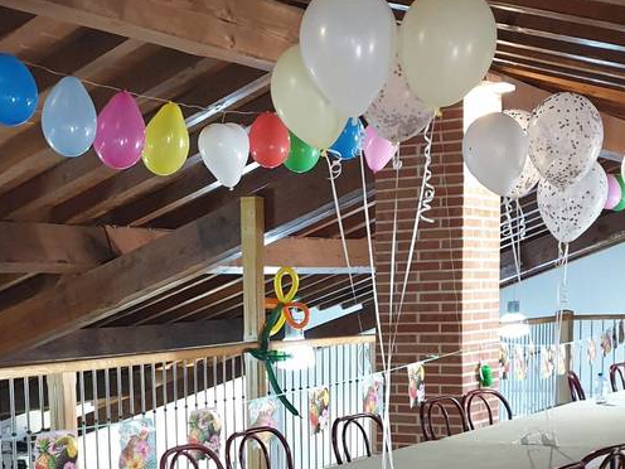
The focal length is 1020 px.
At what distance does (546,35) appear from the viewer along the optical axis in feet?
16.0

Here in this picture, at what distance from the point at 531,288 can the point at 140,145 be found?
11650mm

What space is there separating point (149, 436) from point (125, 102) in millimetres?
1972

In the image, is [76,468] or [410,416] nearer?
[76,468]

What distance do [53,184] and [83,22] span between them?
10.6 ft

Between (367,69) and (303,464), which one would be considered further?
(303,464)

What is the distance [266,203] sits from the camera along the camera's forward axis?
8688 mm

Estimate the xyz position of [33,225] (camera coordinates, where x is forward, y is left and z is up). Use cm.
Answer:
(798, 221, 8)

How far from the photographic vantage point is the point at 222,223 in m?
8.40

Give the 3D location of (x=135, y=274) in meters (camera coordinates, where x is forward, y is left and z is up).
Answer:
(8.40, 1.47, -0.33)

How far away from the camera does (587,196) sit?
5555 millimetres

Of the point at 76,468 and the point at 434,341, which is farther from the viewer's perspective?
the point at 434,341

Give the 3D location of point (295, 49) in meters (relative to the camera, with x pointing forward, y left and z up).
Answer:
(3.96, 0.07, 0.71)

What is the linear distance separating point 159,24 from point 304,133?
45.9 inches

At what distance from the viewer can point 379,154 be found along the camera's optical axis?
20.7 ft

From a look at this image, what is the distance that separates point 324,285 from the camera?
13102mm

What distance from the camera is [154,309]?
1135cm

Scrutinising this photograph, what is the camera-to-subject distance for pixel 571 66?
5905 mm

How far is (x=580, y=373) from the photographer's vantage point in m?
12.9

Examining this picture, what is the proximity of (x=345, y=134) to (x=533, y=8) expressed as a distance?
1.86 metres

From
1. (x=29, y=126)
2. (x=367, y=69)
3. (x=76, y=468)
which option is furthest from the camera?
(x=29, y=126)

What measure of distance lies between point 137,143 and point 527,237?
35.3ft

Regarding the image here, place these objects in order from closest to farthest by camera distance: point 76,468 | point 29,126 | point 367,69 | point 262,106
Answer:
point 367,69, point 76,468, point 29,126, point 262,106
